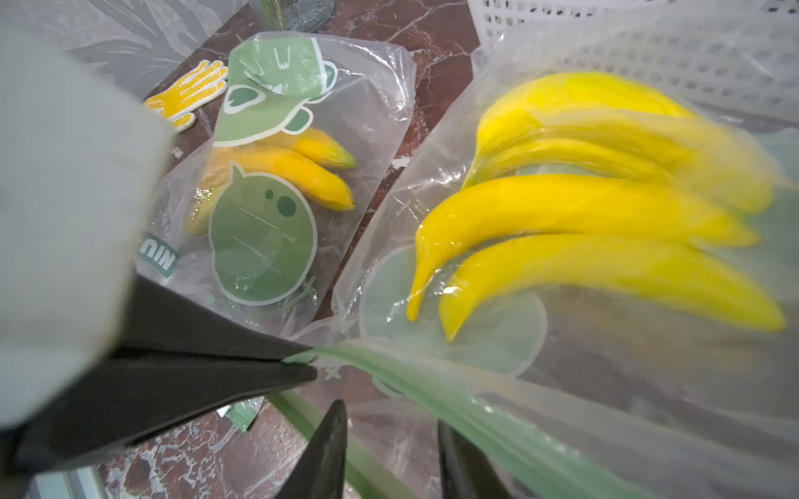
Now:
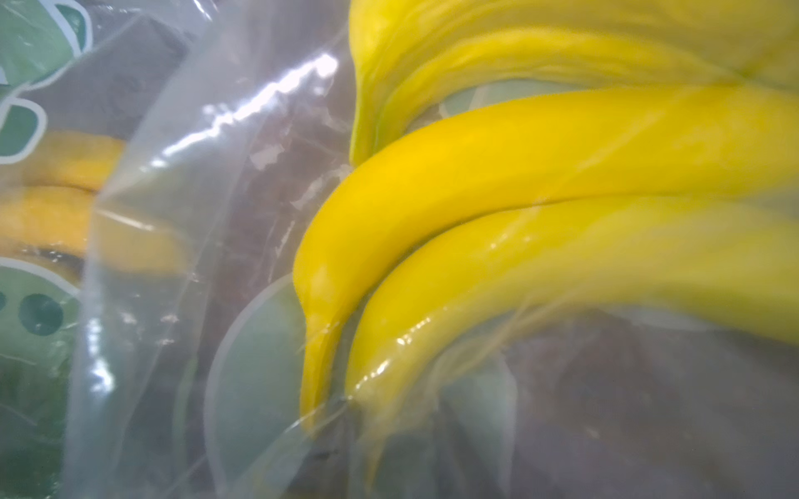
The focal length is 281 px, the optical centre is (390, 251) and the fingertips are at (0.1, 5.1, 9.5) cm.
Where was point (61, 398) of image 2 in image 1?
[286, 248]
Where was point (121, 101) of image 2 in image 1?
[341, 117]
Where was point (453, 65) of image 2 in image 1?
[530, 151]
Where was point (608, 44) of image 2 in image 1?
[621, 157]
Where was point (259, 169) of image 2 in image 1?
[395, 168]
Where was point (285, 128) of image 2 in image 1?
[416, 149]
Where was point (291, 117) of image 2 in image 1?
[421, 143]
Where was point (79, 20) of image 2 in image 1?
[331, 73]
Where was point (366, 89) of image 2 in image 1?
[480, 154]
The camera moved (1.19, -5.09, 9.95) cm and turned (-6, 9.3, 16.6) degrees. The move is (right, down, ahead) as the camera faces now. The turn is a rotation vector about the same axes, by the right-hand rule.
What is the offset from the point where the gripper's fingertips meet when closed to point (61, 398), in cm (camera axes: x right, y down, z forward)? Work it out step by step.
Match in image 1: (286, 248)
Lens distortion: small
Corrected for the turn = (286, 248) rotated by (6, -9.3, -16.6) degrees = (230, 257)
Parallax in x = 230 − 61 = 169 px
Pixels from centre = 230 − 390 = -160 px
Depth = (focal length × move right − pixels from centre × move ahead) ÷ parallax = (281 × 1.19 − (-160) × 9.95) ÷ 169 = (334.39 − (-1592)) ÷ 169 = 1926.39 ÷ 169 = 11.4 cm
Right of the camera ≈ -13.4 cm
Down from the camera ≈ 5.6 cm
Offset = (right, down, depth) − fingertips = (-13.4, 5.6, 11.4) − (0.1, 5.1, 9.5) = (-13.5, 0.5, 1.9) cm
Between the fingers? no
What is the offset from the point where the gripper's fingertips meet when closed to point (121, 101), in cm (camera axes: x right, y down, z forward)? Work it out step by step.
Match in image 1: (341, 117)
Lens distortion: small
Corrected for the turn = (341, 117) rotated by (6, -9.3, -16.6) degrees = (243, 100)
Parallax in x = 243 − 121 = 122 px
Pixels from centre = 243 − 390 = -147 px
Depth = (focal length × move right − pixels from centre × move ahead) ÷ parallax = (281 × 1.19 − (-147) × 9.95) ÷ 122 = (334.39 − (-1462.65)) ÷ 122 = 1797.04 ÷ 122 = 14.7 cm
Right of the camera ≈ -14.1 cm
Down from the camera ≈ -7.4 cm
Offset = (right, down, depth) − fingertips = (-14.1, -7.4, 14.7) − (0.1, 5.1, 9.5) = (-14.2, -12.5, 5.2) cm
Between the fingers? no
